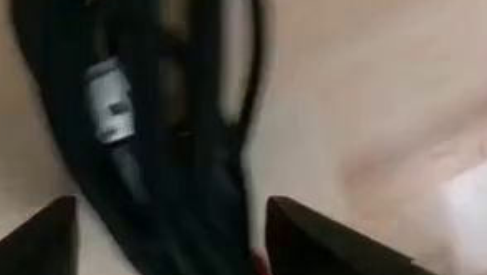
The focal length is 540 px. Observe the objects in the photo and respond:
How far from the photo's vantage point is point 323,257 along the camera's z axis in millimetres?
86

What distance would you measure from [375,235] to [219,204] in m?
0.07

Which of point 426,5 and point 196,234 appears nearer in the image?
point 196,234

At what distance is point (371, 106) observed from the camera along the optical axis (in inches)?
5.36

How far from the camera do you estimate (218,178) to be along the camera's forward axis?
10.4 centimetres

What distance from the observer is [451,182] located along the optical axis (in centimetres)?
16.0

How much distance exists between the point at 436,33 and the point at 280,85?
40 millimetres

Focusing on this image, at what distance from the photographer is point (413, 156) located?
150 millimetres

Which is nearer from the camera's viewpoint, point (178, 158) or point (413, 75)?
point (178, 158)

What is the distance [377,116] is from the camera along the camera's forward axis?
13.8cm

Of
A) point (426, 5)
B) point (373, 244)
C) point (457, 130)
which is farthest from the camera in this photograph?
point (457, 130)

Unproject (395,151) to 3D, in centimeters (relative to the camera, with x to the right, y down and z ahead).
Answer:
(3.7, 0.3, 14.6)

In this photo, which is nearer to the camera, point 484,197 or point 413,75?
point 413,75

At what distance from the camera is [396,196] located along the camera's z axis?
6.04 inches

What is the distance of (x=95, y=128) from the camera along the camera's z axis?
9.3 centimetres

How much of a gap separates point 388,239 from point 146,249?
80mm

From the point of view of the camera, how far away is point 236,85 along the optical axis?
0.11 metres

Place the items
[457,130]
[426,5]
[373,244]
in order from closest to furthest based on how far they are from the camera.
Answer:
[373,244] < [426,5] < [457,130]

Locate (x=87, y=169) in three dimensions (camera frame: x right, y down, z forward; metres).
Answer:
(-0.028, 0.006, 0.095)

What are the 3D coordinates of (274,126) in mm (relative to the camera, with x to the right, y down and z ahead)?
(6, -2, 127)

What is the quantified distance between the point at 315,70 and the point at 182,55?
39 millimetres

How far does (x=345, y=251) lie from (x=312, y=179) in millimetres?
54

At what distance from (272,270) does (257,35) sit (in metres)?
0.04
